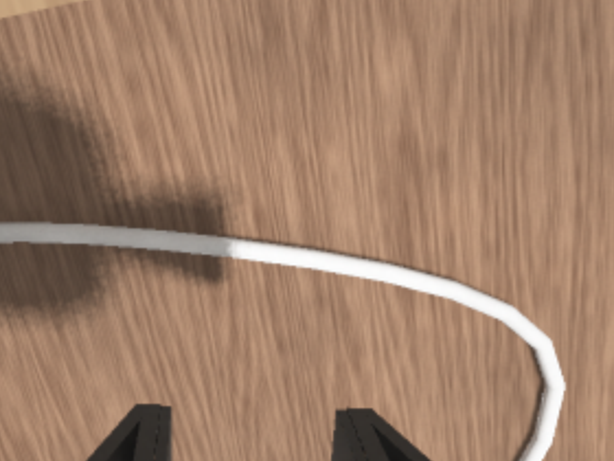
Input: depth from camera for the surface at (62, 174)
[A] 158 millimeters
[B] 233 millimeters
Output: A
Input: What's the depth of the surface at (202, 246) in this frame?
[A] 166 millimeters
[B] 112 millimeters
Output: A
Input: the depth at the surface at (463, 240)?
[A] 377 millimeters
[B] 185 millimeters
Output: B
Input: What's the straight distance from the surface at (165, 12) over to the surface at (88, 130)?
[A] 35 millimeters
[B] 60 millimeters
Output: A
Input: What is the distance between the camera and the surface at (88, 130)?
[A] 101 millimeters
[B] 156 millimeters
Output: B
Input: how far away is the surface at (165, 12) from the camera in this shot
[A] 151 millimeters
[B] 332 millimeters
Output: A
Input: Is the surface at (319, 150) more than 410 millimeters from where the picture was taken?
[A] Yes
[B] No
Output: B
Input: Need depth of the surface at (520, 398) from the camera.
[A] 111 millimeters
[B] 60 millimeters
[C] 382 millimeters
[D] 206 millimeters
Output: D
